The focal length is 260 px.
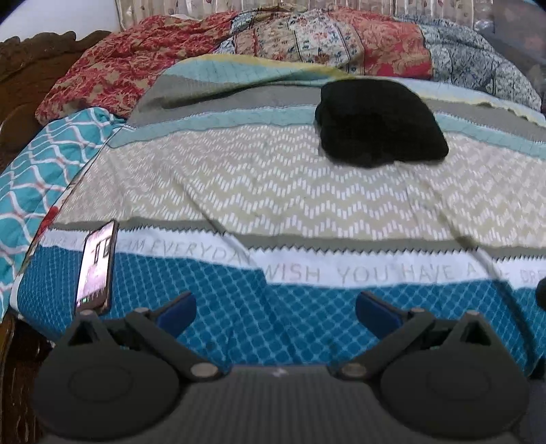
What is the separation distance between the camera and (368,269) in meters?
0.25

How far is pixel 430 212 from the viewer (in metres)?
0.29

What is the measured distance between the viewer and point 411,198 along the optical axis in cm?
30.5

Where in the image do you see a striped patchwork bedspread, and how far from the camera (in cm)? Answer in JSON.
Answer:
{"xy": [273, 191], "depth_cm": 34.0}

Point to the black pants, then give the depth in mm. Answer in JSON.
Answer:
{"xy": [381, 123], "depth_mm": 341}

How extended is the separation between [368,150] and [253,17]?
2.575ft

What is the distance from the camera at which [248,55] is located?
596 mm

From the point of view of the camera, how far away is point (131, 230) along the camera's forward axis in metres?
0.33

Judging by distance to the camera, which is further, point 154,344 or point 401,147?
point 401,147

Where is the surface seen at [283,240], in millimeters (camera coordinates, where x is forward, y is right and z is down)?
(287, 4, 5)

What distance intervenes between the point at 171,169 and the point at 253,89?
13.93 inches

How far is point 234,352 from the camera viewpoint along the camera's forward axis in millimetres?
207

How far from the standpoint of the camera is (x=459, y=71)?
0.52 m

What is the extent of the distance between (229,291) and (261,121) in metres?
0.37

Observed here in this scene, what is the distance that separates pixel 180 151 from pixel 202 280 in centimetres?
29.5

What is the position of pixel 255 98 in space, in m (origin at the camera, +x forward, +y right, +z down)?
(0.562, -0.061, -0.337)

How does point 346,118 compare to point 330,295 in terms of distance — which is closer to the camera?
point 330,295

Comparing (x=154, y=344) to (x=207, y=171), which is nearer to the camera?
(x=154, y=344)

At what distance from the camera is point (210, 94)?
2.015 ft

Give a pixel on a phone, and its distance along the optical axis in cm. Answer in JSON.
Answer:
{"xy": [97, 269], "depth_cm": 28.3}
